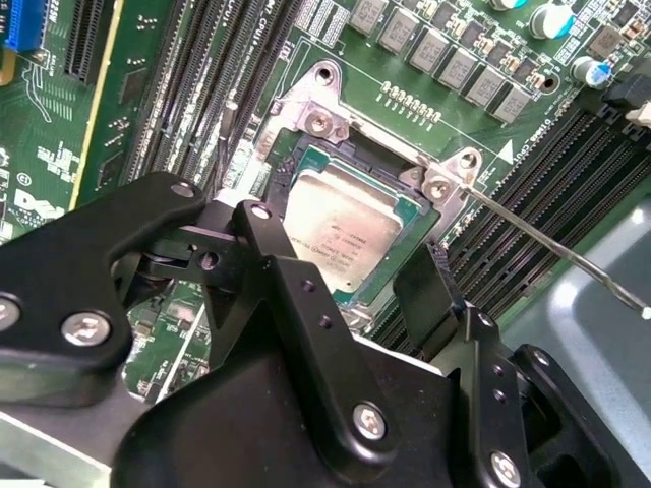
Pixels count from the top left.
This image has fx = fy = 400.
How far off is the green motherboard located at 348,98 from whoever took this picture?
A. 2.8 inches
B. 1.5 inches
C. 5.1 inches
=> C
